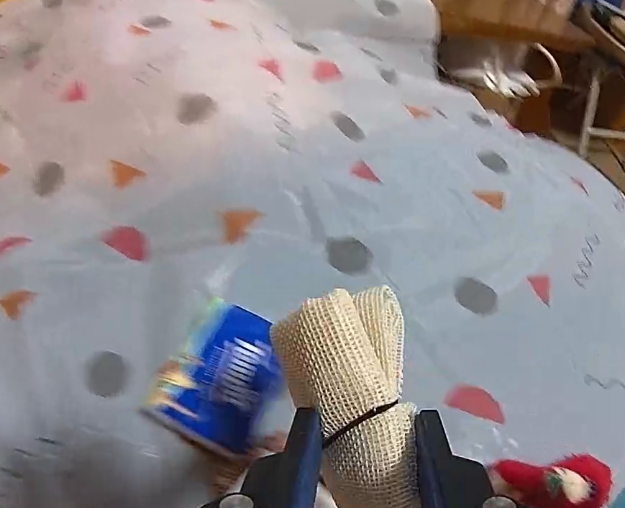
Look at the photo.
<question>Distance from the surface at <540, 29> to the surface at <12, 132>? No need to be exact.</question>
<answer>88 centimetres</answer>
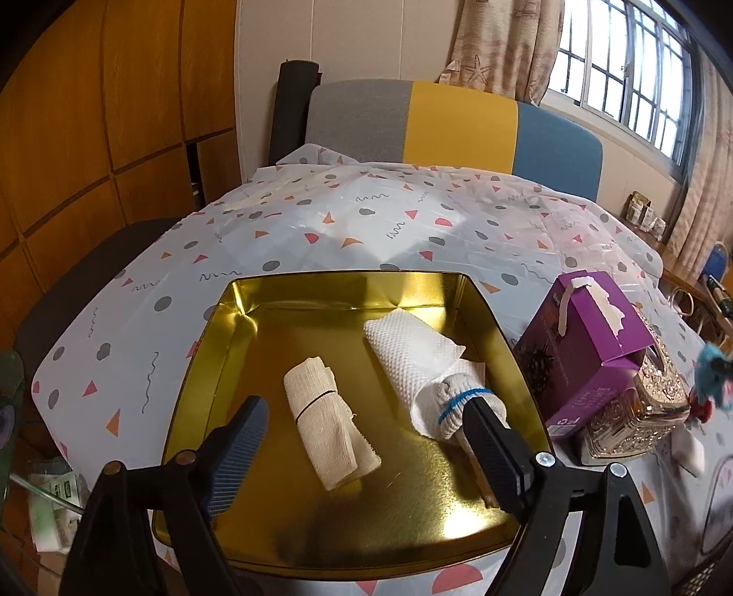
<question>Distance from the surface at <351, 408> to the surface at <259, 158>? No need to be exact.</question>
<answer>145 centimetres</answer>
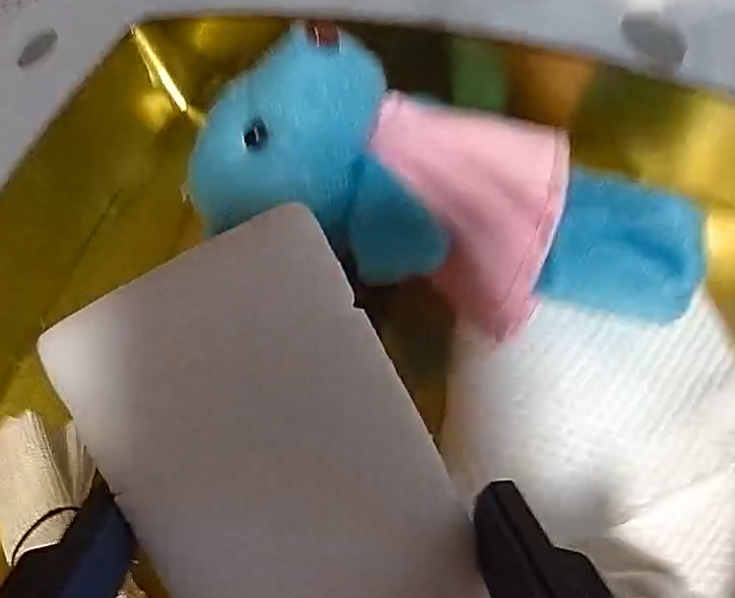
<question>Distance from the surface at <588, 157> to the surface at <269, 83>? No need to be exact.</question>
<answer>11 centimetres</answer>
